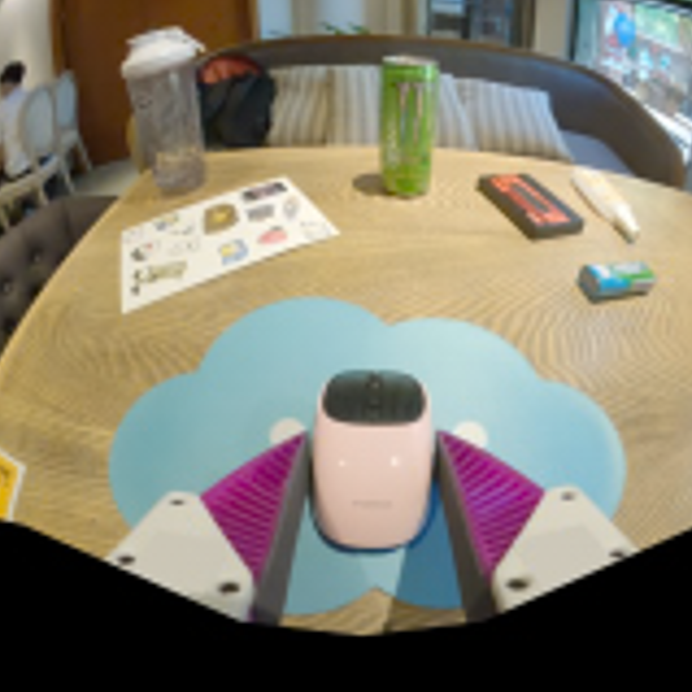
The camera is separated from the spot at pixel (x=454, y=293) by 28.9 centimeters.
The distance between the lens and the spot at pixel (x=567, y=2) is 116.1 centimeters.
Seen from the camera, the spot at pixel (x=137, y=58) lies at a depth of 27.5 centimeters.
